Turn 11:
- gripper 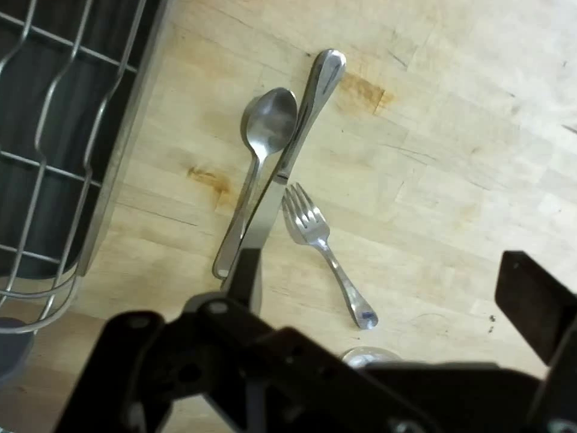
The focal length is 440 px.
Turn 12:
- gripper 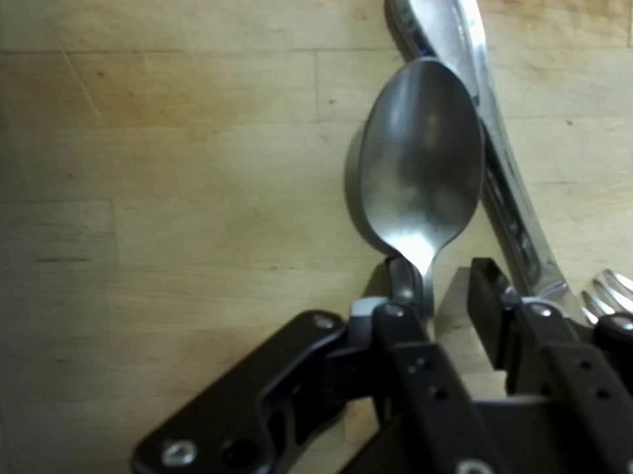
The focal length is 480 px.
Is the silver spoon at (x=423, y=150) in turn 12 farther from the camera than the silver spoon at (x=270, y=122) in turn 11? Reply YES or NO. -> NO
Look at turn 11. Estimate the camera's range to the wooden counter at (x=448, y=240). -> approximately 18.7 inches
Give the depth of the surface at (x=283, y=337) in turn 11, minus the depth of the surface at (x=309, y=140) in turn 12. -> -2.8 inches
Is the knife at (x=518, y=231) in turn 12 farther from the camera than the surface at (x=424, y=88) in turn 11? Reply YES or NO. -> NO
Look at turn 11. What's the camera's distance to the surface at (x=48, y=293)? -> approximately 13.0 inches
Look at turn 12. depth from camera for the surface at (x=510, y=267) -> approximately 6.8 inches
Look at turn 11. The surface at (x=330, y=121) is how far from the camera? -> approximately 15.9 inches
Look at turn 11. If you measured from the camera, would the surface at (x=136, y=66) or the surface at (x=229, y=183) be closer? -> the surface at (x=136, y=66)
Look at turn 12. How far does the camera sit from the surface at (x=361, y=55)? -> approximately 6.3 inches
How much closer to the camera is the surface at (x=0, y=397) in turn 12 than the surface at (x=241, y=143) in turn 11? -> 8.7 inches
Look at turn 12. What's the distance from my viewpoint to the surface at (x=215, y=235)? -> approximately 6.7 inches
